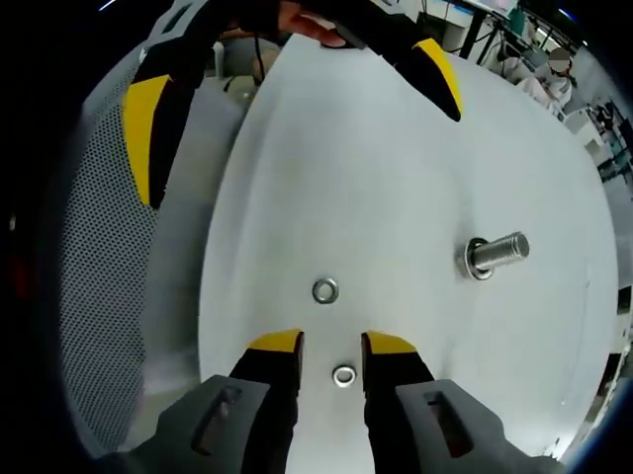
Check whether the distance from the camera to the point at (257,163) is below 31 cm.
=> Yes
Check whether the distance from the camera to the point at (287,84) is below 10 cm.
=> No
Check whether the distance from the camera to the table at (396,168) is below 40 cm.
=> Yes
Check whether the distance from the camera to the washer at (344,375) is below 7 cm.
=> No
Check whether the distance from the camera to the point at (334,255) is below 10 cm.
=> No
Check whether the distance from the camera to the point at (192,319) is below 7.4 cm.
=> No
